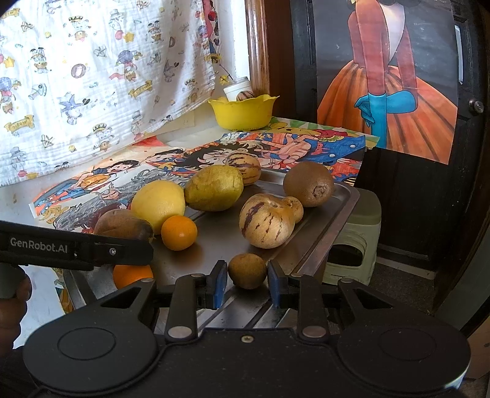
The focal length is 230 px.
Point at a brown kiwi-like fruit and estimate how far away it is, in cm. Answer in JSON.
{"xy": [308, 184], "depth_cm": 23.3}
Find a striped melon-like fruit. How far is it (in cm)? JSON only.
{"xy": [265, 225], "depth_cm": 18.0}
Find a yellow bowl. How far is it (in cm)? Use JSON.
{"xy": [242, 112], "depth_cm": 59.0}
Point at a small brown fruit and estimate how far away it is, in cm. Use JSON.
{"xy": [247, 271], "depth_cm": 13.7}
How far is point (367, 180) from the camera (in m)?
0.884
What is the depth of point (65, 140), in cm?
35.0
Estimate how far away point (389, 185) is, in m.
0.832
